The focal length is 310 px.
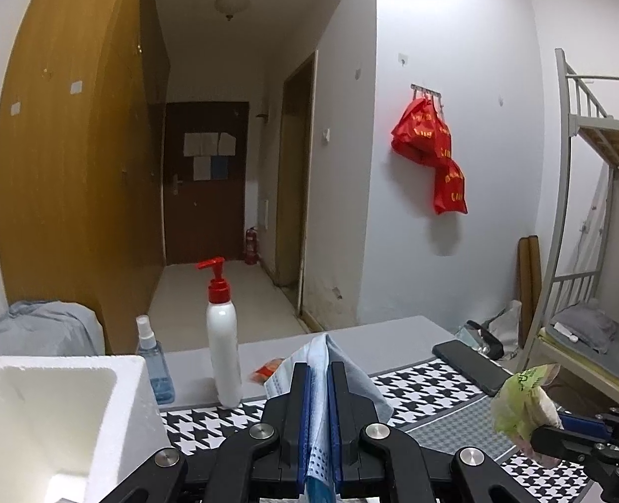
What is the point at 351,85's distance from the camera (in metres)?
1.502

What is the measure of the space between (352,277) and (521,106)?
1.784 metres

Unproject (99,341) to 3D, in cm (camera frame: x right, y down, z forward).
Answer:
(-96.8, 37.5, 112.1)

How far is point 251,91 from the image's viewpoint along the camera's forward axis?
11.547 ft

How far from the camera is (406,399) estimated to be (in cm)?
39.7

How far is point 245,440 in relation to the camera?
7.0 cm

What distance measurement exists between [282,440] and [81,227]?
1.435m

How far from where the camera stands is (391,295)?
1.585 m

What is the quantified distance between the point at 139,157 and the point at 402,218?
2.043m

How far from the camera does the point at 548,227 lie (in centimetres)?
186.5

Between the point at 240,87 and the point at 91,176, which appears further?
the point at 240,87

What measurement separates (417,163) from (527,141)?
3.759 ft

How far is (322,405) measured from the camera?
0.095m

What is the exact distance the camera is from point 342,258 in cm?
169.0

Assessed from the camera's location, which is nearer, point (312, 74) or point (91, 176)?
point (91, 176)

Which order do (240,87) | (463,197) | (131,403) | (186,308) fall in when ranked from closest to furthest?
(131,403)
(463,197)
(186,308)
(240,87)

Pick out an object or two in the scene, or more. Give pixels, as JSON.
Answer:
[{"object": "foam box", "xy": [32, 443]}]

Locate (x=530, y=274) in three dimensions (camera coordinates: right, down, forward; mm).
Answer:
(1706, 118, 1922)
